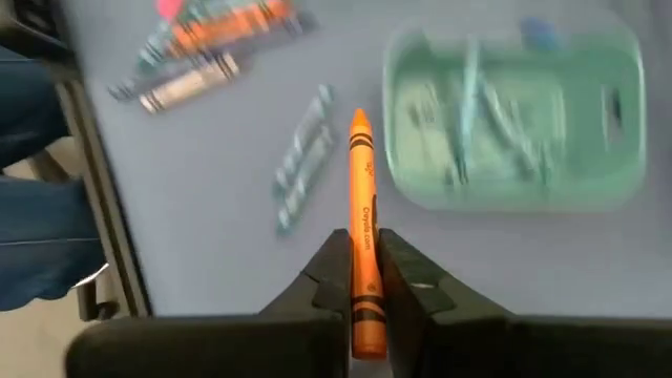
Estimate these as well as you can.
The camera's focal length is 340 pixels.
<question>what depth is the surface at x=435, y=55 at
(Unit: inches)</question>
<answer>About 9.3 inches from the camera.</answer>
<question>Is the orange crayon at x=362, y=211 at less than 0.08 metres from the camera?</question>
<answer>no</answer>
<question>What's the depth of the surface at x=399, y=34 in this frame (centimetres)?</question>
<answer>It's about 26.6 centimetres away.</answer>
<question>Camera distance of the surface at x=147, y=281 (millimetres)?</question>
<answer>About 268 millimetres from the camera.</answer>
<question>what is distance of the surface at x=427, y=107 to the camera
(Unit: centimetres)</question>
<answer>Its depth is about 26.3 centimetres.</answer>
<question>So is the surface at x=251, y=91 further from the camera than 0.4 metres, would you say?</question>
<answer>no</answer>
